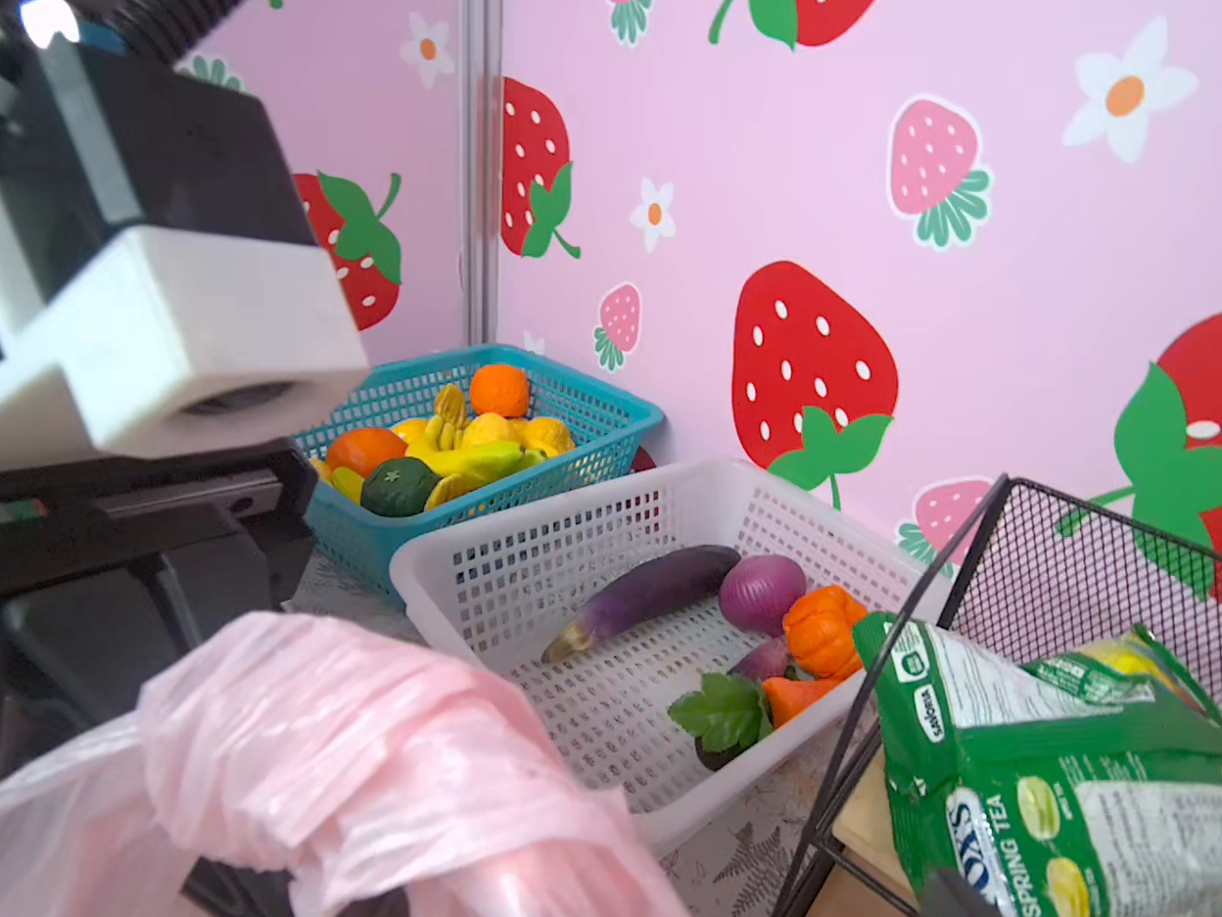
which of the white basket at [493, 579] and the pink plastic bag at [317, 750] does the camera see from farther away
the white basket
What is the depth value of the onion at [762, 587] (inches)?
21.2 in
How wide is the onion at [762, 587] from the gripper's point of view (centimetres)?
5.7 cm
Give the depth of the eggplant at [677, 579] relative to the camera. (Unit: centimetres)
56.6 cm
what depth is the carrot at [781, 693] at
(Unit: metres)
0.427 m
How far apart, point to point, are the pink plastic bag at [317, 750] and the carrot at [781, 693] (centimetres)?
36.3 cm
